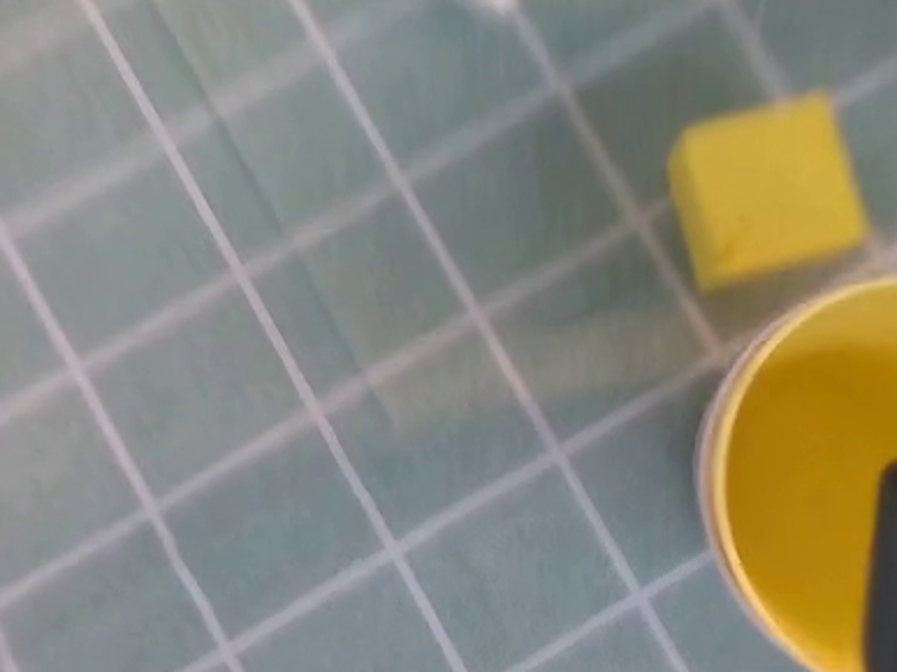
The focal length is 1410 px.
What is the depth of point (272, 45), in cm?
36.6
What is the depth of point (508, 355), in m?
0.357
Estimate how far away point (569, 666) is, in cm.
34.9
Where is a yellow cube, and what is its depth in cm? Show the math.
Position in the image: (759, 179)
Endpoints: (679, 212), (849, 165)
Size in the image = √((849 − 679)² + (212 − 165)²) = 176 px
Real size ≈ 4.2 cm
Depth = focal length × real size / size in the image = 1410 × 4.2 / 176 = 33.6 cm
